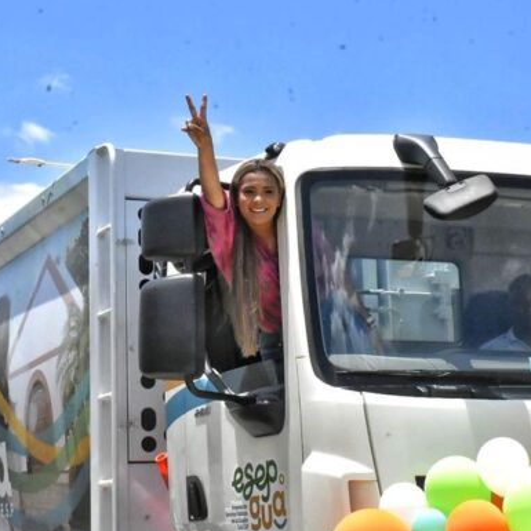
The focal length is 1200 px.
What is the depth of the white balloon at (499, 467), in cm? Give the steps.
Edges: (522, 443), (486, 486)
True span: about 16.3 cm
Span in pixels = sqrt((522 - 486)^2 + (486 - 443)^2) = 56 px
Depth = focal length * true span / span in pixels = 1200 * 16.3 / 56 = 349.3 cm
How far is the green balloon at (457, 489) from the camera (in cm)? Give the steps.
Edges: (424, 493), (479, 474)
True span: about 17.0 cm
Span in pixels = sqrt((479 - 424)^2 + (493 - 474)^2) = 58 px
Depth = focal length * true span / span in pixels = 1200 * 17.0 / 58 = 351.7 cm
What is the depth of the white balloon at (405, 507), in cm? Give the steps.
Edges: (387, 488), (421, 510)
True span: about 12.1 cm
Span in pixels = sqrt((421 - 387)^2 + (510 - 488)^2) = 40 px
Depth = focal length * true span / span in pixels = 1200 * 12.1 / 40 = 363.0 cm
